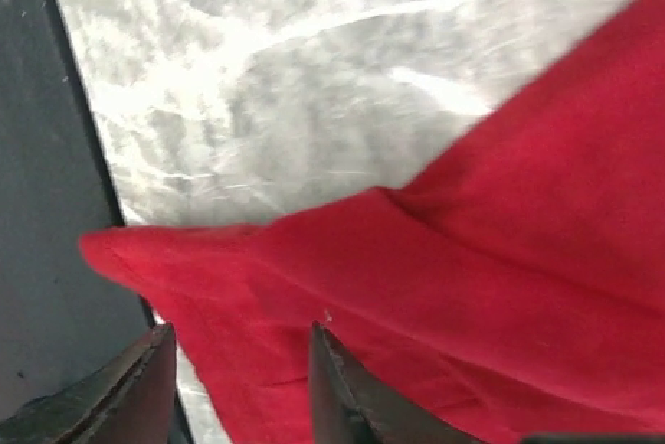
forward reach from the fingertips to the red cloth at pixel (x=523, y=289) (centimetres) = 1.7
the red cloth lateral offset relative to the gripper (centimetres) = right 8.0
